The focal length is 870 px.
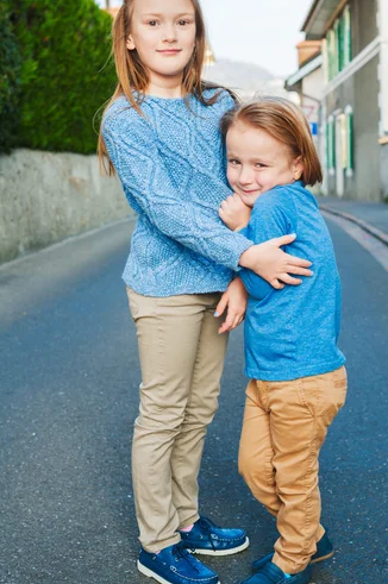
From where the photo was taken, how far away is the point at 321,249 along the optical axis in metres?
2.41

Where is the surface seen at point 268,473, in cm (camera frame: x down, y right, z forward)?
(53, 22, 253)

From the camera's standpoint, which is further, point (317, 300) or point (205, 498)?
point (205, 498)

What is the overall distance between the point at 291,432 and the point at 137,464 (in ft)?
1.62

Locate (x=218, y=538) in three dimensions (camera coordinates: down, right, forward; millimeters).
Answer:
(801, 79, 2827)

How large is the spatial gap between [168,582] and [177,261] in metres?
0.96

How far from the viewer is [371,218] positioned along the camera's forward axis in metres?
15.1

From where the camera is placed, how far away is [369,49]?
22.2 meters

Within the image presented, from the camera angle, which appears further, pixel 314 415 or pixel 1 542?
pixel 1 542

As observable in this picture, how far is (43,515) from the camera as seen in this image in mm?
3127

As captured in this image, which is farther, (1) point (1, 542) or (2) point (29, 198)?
(2) point (29, 198)

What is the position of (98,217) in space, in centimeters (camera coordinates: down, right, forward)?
(-128, -163, 1469)

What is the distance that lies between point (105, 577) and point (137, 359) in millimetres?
2746

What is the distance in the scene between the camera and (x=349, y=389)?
4653 millimetres

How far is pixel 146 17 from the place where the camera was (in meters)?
2.50

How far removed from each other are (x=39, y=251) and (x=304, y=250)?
29.5 ft

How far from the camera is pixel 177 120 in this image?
2.52 metres

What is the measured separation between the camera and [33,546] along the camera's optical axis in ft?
9.47

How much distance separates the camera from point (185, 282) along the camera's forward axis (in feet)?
8.34

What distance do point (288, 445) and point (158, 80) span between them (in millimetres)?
1133

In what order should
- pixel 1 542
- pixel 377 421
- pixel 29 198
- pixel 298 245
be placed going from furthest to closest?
pixel 29 198 > pixel 377 421 > pixel 1 542 > pixel 298 245

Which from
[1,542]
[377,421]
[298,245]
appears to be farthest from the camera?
[377,421]

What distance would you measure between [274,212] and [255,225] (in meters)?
0.07
